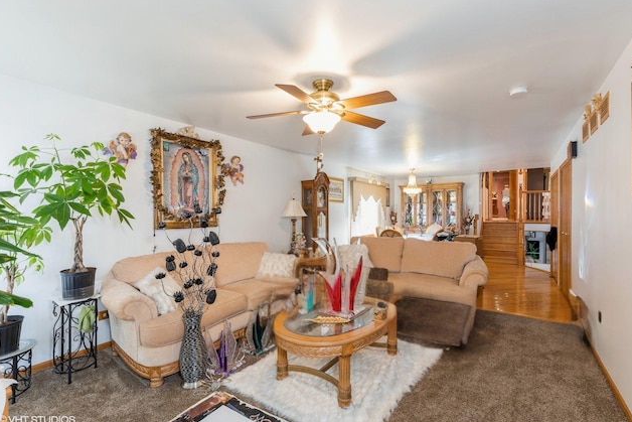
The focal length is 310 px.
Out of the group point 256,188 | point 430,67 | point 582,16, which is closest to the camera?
point 582,16

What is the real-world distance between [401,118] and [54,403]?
367 centimetres

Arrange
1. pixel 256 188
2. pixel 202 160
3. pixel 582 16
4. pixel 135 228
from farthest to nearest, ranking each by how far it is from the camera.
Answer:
pixel 256 188
pixel 202 160
pixel 135 228
pixel 582 16

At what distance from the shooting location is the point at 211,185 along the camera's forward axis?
12.7 feet

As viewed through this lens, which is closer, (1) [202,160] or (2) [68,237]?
(2) [68,237]

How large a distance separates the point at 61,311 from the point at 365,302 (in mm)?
2488

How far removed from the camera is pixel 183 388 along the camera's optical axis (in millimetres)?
2265

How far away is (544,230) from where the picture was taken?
8.03 meters

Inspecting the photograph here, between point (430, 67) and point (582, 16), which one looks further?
point (430, 67)

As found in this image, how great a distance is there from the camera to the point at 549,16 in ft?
5.24

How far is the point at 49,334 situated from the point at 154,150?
186 cm

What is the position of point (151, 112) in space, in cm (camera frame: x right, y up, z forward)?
(-167, 100, 320)

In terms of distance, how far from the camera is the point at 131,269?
110 inches

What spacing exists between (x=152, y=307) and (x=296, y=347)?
120 centimetres

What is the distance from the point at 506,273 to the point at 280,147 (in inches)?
200

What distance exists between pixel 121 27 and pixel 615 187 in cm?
333

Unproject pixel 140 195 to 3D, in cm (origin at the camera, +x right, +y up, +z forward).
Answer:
(-181, 16, 324)

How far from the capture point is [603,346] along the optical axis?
2.44 meters

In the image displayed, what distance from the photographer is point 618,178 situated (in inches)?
84.7

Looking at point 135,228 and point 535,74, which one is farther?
point 135,228

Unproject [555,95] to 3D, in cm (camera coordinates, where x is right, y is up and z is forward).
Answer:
(204, 99, 268)

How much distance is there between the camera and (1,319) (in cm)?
217

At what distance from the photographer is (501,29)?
1712 millimetres
